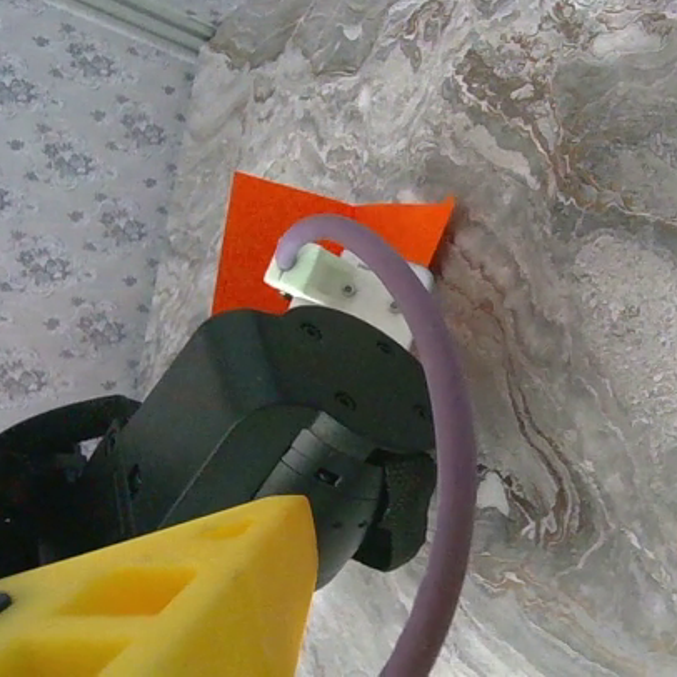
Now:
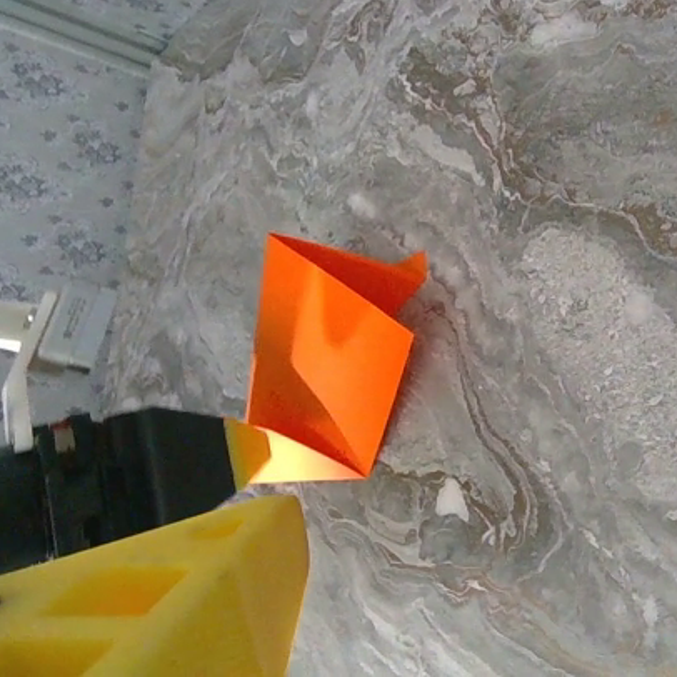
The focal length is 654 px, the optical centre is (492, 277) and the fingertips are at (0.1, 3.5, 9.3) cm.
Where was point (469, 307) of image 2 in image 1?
[518, 307]
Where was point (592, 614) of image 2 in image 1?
[631, 612]
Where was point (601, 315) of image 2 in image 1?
[652, 323]
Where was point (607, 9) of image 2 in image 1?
[673, 23]
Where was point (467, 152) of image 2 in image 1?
[523, 155]
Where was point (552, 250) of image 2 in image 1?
[606, 257]
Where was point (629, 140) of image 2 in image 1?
out of view
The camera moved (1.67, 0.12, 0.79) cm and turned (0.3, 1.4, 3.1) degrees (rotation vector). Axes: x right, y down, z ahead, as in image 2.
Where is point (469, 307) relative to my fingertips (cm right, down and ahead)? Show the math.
In image 1: (518, 307)
Lens distortion: small
With the camera's turn undone = (518, 307) rotated by (-0.3, -1.4, -3.1) degrees = (504, 309)
Shift in x = 504 - 469 = 35 px
Pixels from centre = 504 - 492 = 12 px
Depth = (focal length · move right - pixels from centre · move ahead) / shift = (654 · 1.67 - 12 · 0.79) / 35 = (1092.18 - 9.48) / 35 = 1082.7 / 35 = 30.9 cm
Right of the camera = (x - centre x) · depth / focal length = (469 - 492) · 30.9 / 654 = -1.1 cm
Down from the camera = (y - centre y) · depth / focal length = (307 - 277) · 30.9 / 654 = 1.4 cm
From the fingertips = (right, down, depth) - fingertips = (-1.1, 1.4, 30.9) - (0.1, 3.5, 9.3) = (-1.2, -2.1, 21.6) cm
Is that point where the fingertips would close? no
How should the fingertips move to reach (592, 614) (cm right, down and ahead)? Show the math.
In image 1: (631, 612)
Lens distortion: small
With the camera's turn undone = (631, 612) rotated by (-0.3, -1.4, -3.1) degrees = (633, 607)
Shift in x = 633 - 592 = 41 px
Pixels from centre = 633 - 492 = 141 px
Depth = (focal length · move right - pixels from centre · move ahead) / shift = (654 · 1.67 - 141 · 0.79) / 41 = (1092.18 - 111.39) / 41 = 980.79 / 41 = 23.9 cm
Right of the camera = (x - centre x) · depth / focal length = (592 - 492) · 23.9 / 654 = 3.7 cm
Down from the camera = (y - centre y) · depth / focal length = (614 - 277) · 23.9 / 654 = 12.3 cm
From the fingertips = (right, down, depth) - fingertips = (3.7, 12.3, 23.9) - (0.1, 3.5, 9.3) = (3.6, 8.8, 14.6) cm
Is that point where the fingertips would close? no
